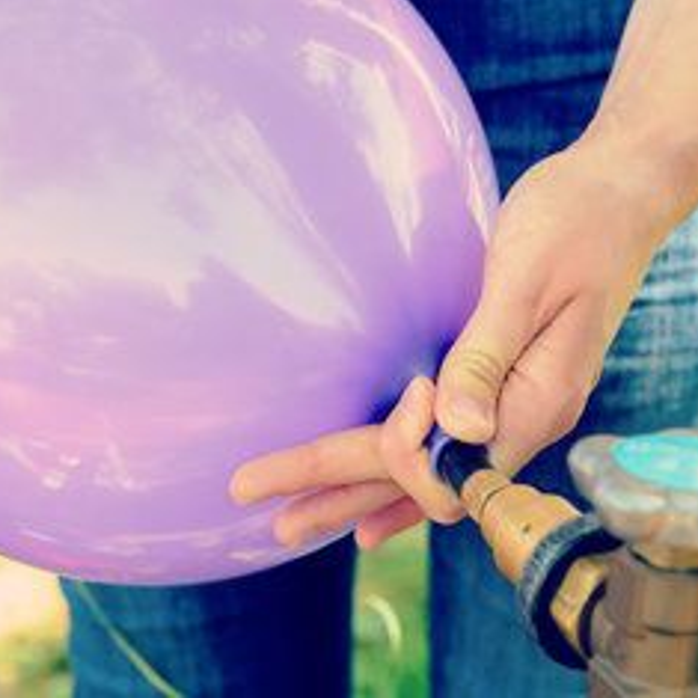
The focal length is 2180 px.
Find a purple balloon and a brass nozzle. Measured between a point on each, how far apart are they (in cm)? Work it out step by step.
Purple balloon: pixel (117, 215), depth ≈ 78.5 cm
Brass nozzle: pixel (512, 518), depth ≈ 74.9 cm
Difference across the image ≈ 17.4 cm
Depth difference = 78.5 − 74.9 = 3.6 cm
Straight-line distance = √(difference across the image² + depth difference²) = √(17.4² + 3.6²) = 17.8 cm
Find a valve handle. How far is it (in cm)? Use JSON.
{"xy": [684, 491], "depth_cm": 66.0}
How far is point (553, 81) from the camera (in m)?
0.964
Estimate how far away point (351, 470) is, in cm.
81.7
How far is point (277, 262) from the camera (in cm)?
80.1
